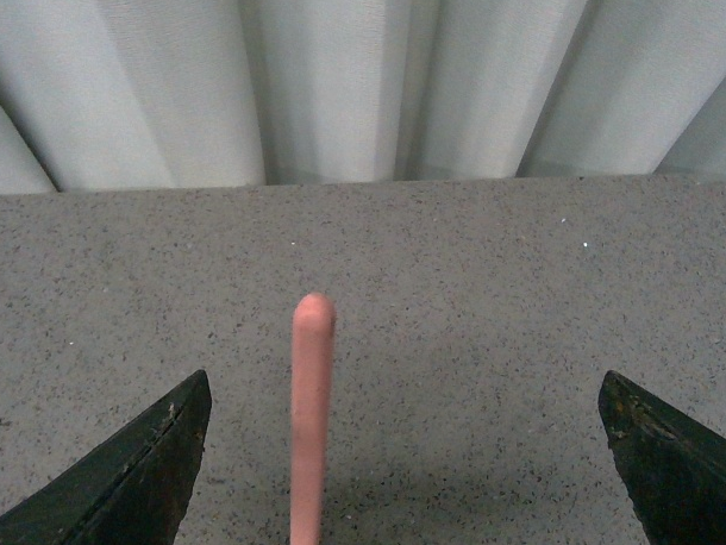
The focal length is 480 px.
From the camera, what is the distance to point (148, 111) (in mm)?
314

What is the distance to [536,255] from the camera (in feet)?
1.18

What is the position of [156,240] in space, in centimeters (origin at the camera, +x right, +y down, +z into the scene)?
(-15.4, -2.3, 35.0)

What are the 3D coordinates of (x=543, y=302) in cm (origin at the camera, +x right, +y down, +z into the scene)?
(12.7, 2.1, 33.5)

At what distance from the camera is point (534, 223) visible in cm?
37.6

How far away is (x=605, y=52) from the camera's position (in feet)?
1.23

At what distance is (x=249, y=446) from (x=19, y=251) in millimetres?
230

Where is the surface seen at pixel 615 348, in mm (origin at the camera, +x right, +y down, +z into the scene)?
(169, 51, 316)

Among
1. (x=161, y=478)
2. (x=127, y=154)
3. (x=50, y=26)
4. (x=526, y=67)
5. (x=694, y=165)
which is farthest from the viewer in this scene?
(x=694, y=165)

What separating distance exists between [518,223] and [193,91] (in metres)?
0.26

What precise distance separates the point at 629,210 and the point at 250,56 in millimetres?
318

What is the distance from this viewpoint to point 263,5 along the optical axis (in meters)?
0.30

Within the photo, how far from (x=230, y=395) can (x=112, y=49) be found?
0.716 feet

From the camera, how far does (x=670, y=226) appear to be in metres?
0.38

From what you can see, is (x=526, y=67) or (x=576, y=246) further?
(x=576, y=246)

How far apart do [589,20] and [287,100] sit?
24.4cm

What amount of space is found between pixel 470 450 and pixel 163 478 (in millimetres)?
229

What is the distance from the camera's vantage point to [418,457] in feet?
0.89

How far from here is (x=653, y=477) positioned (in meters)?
0.08

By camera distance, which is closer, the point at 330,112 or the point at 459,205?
the point at 330,112

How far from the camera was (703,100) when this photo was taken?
0.36 metres

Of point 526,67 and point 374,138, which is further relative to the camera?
point 374,138

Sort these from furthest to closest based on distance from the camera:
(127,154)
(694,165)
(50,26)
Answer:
(694,165) > (127,154) > (50,26)
